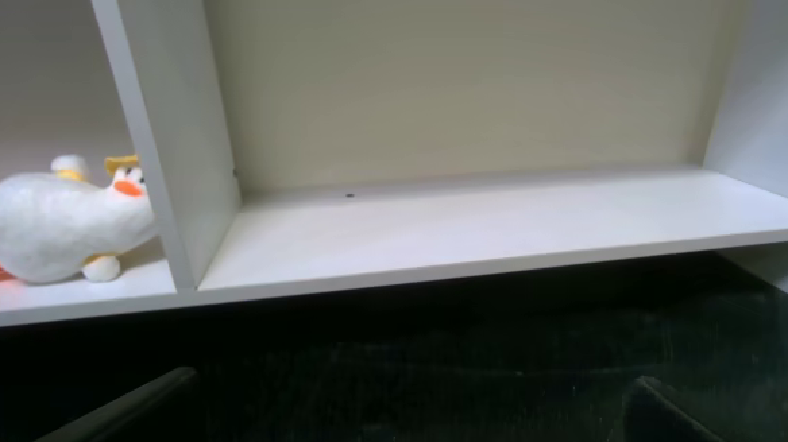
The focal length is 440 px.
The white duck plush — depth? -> approximately 28.5 centimeters
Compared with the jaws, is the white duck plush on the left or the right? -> left
